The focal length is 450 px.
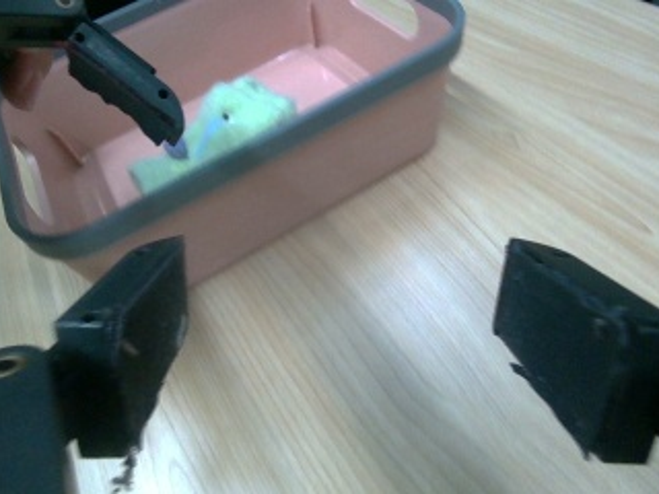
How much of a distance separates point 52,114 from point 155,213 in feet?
0.614

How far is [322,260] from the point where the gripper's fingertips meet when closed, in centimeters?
16.1

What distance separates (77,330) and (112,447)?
2.1 cm

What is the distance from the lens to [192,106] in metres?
0.371

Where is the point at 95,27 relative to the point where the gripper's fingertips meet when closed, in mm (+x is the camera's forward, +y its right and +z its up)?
(17, -71, 75)

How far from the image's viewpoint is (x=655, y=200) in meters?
0.271

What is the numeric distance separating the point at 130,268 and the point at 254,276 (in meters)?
0.190

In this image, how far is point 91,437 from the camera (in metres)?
0.068

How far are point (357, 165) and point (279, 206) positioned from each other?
0.055 metres

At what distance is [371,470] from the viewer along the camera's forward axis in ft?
0.676

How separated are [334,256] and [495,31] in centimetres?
25.2

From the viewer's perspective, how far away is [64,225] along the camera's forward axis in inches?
10.18

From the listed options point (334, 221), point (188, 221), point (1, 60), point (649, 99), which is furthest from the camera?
point (649, 99)

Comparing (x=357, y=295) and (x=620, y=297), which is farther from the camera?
(x=357, y=295)

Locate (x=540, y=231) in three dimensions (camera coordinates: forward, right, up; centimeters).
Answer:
(26.8, 12.2, 0.9)

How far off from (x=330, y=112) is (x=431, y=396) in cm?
14.9

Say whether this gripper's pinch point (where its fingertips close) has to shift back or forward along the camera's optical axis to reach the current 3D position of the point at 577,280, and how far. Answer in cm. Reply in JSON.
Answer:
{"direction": "back", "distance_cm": 3.1}

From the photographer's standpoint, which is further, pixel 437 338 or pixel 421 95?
pixel 421 95

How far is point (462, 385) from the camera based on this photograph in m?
0.223

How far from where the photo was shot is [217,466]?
213mm

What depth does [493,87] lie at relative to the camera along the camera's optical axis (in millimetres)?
342

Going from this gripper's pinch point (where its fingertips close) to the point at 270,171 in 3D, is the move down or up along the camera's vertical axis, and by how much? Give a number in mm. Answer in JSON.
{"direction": "up", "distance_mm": 48}

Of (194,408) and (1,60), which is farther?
(194,408)

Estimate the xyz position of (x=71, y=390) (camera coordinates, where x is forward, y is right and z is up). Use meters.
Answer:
(0.066, -0.040, -0.022)

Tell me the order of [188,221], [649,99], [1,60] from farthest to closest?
1. [649,99]
2. [188,221]
3. [1,60]

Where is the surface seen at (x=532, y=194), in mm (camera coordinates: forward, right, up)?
(283, 124, 32)

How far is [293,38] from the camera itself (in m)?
0.389
